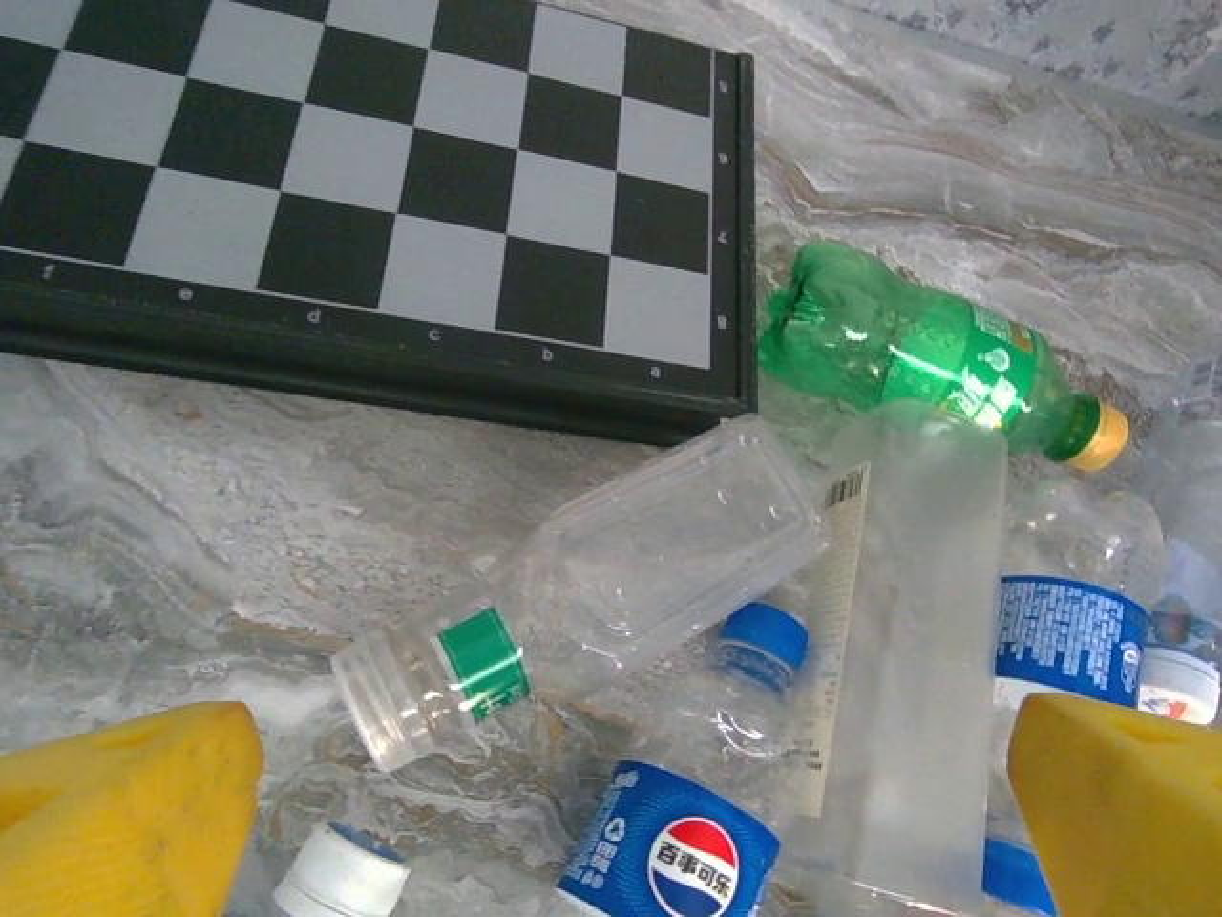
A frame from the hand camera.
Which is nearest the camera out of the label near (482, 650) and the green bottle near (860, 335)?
The label is nearer.
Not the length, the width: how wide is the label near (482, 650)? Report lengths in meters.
0.020 m or so.
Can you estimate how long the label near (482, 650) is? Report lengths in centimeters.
Estimated 2.9 cm.
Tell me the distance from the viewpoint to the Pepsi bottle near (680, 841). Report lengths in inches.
Maybe 8.2 in.
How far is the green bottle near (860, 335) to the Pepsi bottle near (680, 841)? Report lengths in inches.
Looks like 7.5 in.
